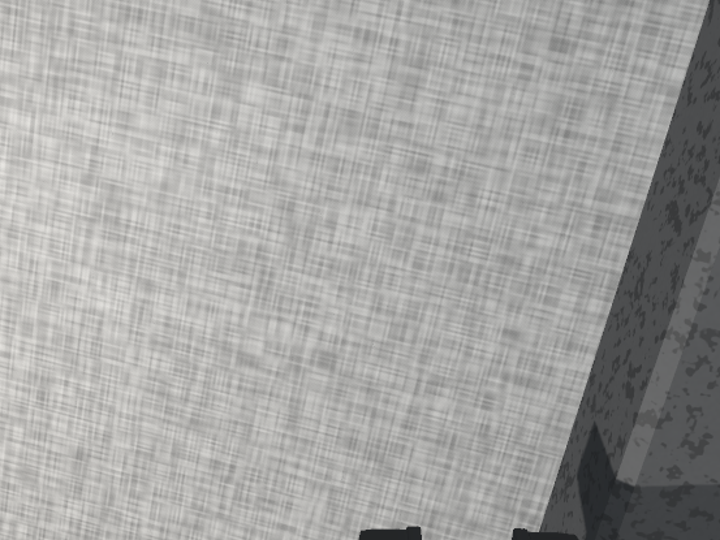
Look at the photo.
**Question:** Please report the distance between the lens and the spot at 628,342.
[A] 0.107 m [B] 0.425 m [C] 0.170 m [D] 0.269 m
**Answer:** A

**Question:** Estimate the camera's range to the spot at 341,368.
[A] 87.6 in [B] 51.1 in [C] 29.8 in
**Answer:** C

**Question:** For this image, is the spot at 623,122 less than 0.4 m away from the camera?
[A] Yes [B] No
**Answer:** B

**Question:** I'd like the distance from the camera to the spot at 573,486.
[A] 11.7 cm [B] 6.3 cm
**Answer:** A

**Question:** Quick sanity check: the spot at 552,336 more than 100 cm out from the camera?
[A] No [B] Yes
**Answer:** A

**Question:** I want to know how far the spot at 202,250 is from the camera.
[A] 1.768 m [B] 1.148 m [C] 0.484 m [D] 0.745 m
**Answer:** D

